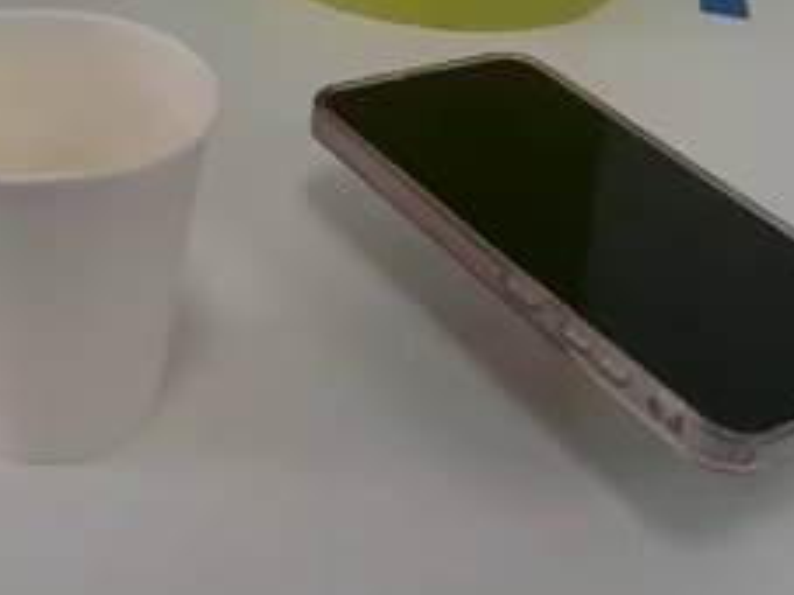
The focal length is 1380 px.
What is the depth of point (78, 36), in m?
0.31
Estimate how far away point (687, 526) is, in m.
0.31
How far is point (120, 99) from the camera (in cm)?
31.1
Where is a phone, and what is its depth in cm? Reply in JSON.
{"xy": [624, 246], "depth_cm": 33.2}
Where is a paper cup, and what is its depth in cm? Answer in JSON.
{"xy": [43, 225], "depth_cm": 26.0}
